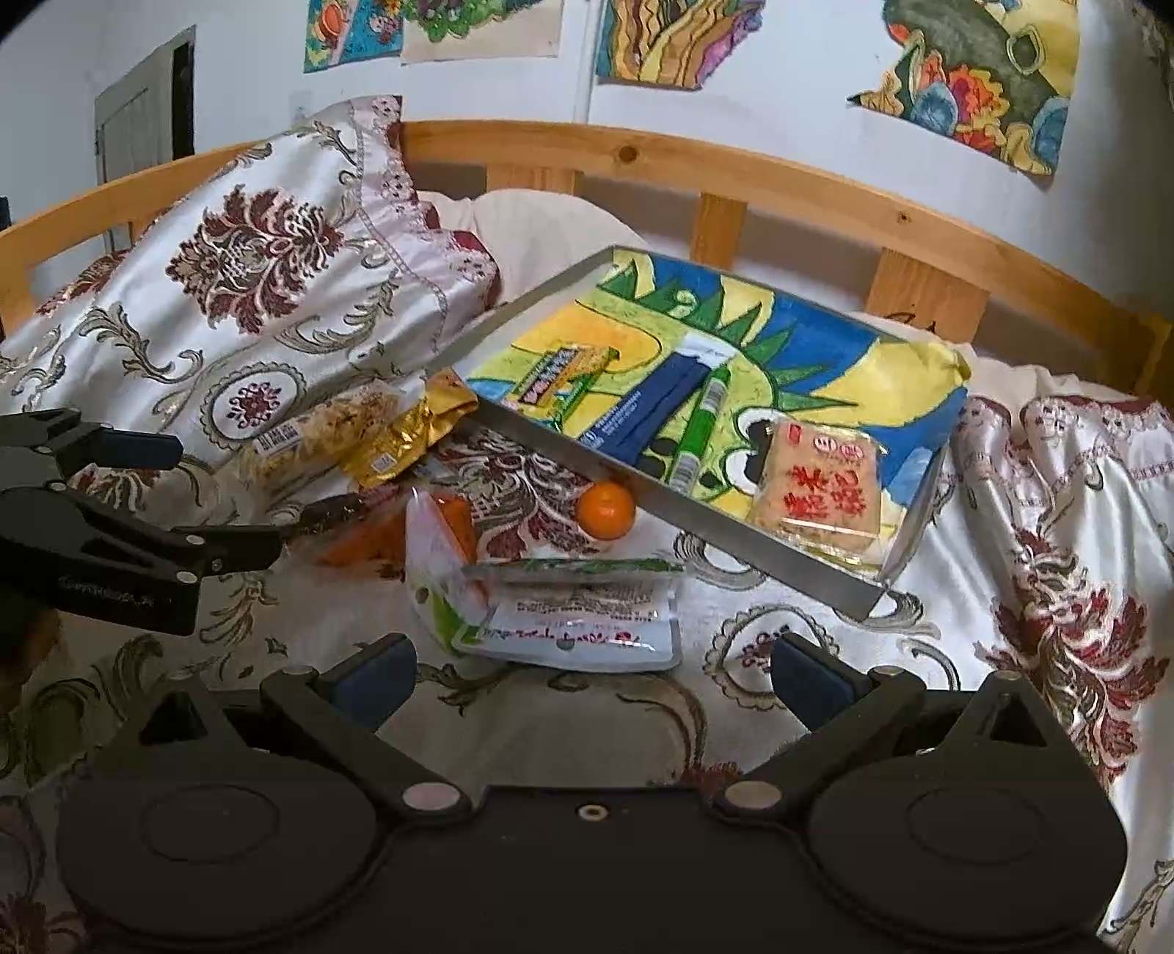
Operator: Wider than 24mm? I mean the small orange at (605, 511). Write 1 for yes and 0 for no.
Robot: 1
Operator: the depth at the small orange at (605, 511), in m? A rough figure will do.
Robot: 0.31
